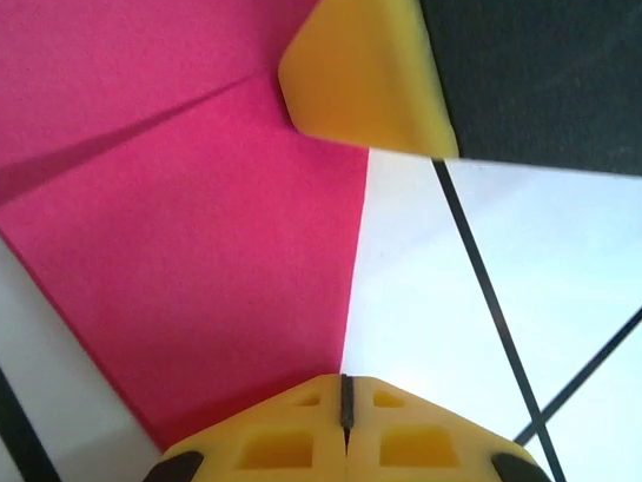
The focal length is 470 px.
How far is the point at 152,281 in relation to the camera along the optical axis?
83 mm

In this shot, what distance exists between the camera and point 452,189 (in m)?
0.12

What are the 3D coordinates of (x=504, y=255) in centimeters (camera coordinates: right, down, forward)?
(5.0, 0.4, 12.5)

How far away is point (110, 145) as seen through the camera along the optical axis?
0.267ft

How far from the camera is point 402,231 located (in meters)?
0.11

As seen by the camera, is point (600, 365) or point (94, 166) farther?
point (600, 365)

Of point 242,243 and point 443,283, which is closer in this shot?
point 242,243

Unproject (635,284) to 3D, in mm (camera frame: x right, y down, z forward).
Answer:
(107, 15, 153)

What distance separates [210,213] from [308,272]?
0.91 inches

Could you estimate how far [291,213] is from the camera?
9.6 centimetres

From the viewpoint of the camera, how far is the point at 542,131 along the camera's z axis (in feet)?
0.21

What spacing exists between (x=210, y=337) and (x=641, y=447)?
14.7 centimetres

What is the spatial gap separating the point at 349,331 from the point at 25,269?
0.199ft

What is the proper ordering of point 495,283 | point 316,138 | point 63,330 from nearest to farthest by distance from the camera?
point 63,330, point 316,138, point 495,283

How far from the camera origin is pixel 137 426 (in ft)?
0.26

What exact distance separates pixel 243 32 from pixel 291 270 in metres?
0.05

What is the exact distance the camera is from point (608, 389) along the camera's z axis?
0.14 meters

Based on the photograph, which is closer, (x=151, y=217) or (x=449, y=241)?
(x=151, y=217)

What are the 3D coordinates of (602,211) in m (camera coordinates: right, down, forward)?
(0.093, -0.010, 0.148)

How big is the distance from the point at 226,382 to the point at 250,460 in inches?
0.73

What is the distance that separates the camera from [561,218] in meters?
0.14

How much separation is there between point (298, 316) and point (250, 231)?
2.0 cm

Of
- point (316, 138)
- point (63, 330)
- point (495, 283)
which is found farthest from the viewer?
point (495, 283)
